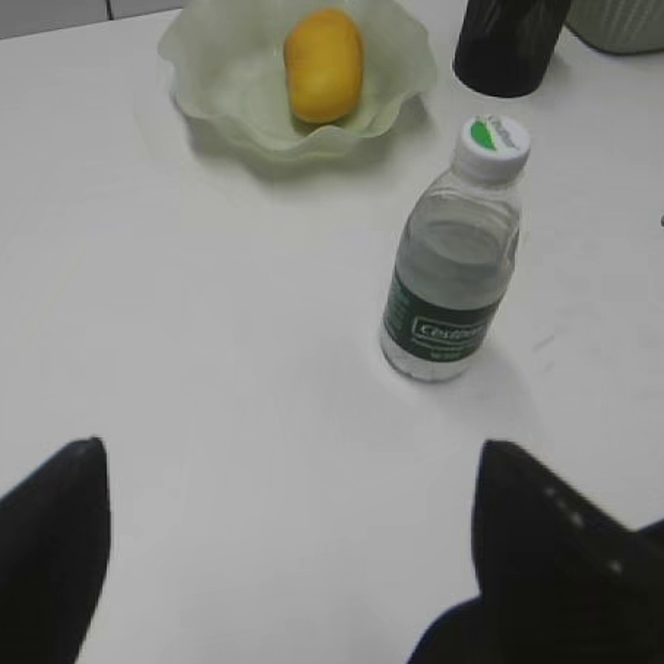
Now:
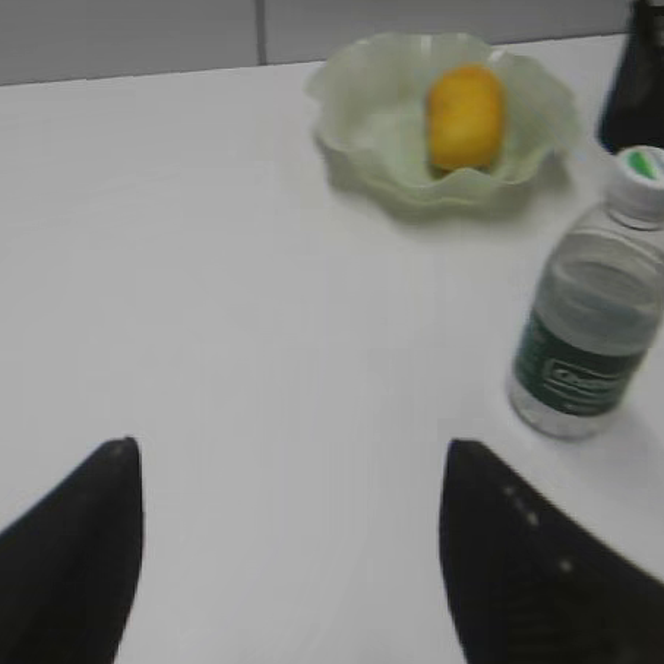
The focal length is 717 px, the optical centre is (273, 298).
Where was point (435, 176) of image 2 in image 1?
[298, 129]
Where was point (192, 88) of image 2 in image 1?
[37, 52]
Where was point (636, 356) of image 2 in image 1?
[493, 305]
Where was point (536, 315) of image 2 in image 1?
[399, 278]
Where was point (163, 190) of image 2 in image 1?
[18, 173]
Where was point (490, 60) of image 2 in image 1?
[346, 0]
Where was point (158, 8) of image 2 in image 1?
out of view
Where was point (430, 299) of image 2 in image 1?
[305, 260]
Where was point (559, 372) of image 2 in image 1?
[424, 327]
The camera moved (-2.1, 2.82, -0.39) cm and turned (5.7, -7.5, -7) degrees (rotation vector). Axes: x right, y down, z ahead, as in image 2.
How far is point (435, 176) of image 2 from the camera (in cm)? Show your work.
Match in image 1: (298, 129)
Lens distortion: small
With the camera's turn undone = (298, 129) rotated by (-5.7, 7.5, 7) degrees = (408, 211)
Parallax in y = 211 - 176 = 35 px
Pixels from centre = 211 - 298 = -87 px
Depth = (focal length * move down - pixels from centre * move ahead) / parallax = (717 * 2.82 - (-87) * (-0.39)) / 35 = (2021.94 - 33.93) / 35 = 1988.01 / 35 = 56.8 cm
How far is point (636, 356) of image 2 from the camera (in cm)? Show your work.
Match in image 1: (493, 305)
Lens distortion: small
With the camera's turn undone = (493, 305) rotated by (-5.7, 7.5, 7) degrees = (596, 413)
Parallax in y = 413 - 356 = 57 px
Pixels from centre = 413 - 298 = 115 px
Depth = (focal length * move down - pixels from centre * move ahead) / parallax = (717 * 2.82 - 115 * (-0.39)) / 57 = (2021.94 - (-44.85)) / 57 = 2066.79 / 57 = 36.3 cm
